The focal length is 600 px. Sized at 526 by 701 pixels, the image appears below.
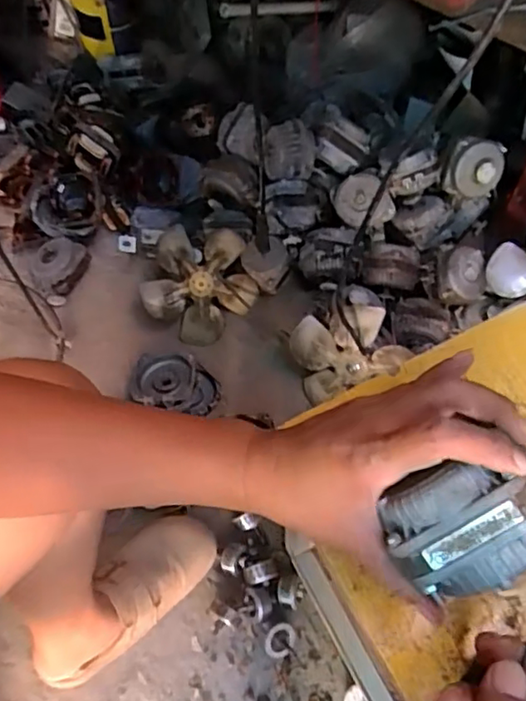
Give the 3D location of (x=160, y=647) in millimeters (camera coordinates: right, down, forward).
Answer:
(-126, 366, 727)

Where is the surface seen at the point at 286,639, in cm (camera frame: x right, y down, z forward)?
(2.7, 34.6, 70.6)

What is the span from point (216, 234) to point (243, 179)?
116 millimetres

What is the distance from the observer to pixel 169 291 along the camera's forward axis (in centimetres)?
92.3

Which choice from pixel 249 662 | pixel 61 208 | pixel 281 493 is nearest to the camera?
pixel 281 493

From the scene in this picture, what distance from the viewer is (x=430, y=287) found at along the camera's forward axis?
0.877 m

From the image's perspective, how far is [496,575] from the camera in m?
0.285

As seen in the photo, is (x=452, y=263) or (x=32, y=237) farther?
(x=32, y=237)

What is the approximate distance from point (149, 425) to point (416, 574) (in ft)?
0.534

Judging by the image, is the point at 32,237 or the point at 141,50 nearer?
the point at 32,237

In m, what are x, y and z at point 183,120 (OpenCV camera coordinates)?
(-0.140, -0.402, 1.047)

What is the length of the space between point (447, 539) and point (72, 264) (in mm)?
834

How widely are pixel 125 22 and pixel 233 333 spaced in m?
0.713

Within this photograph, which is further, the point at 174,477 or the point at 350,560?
the point at 350,560

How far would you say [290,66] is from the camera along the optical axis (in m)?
1.141

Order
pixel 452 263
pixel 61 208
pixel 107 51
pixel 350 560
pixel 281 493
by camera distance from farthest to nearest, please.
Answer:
pixel 107 51, pixel 61 208, pixel 452 263, pixel 350 560, pixel 281 493

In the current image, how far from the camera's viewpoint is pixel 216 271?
3.078 feet

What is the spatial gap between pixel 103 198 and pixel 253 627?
0.698 m

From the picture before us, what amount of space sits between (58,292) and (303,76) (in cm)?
60.1

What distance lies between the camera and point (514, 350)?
0.423 meters

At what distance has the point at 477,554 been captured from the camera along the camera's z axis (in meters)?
0.285

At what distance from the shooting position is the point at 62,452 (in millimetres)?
323

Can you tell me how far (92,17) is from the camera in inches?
48.12
